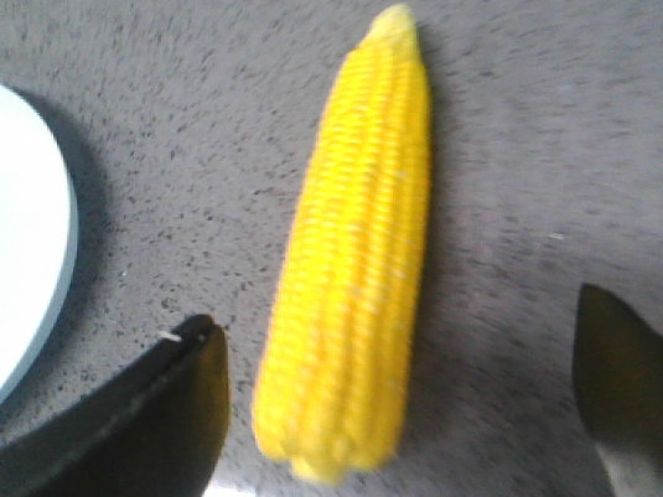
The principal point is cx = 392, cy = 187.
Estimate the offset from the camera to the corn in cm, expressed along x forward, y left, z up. (18.4, 1.8, -6.0)
